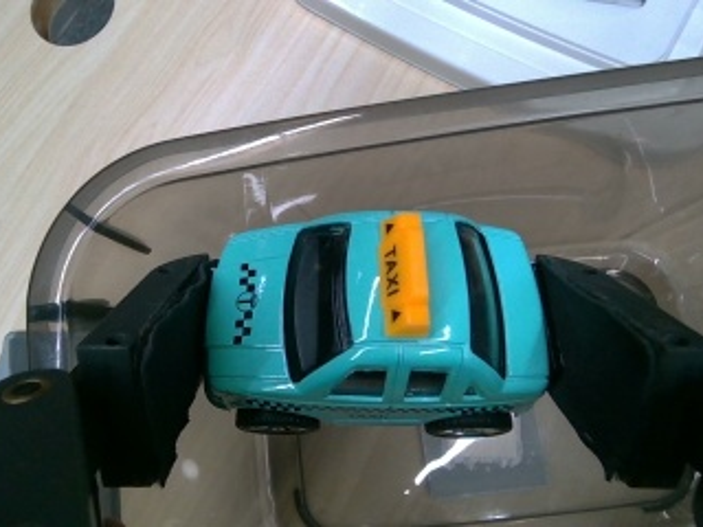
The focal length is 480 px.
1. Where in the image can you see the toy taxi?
<372, 315>
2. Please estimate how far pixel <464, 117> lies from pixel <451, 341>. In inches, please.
Approximately 2.3 inches.
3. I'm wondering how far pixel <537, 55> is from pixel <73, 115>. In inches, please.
Estimated: 9.6 inches.
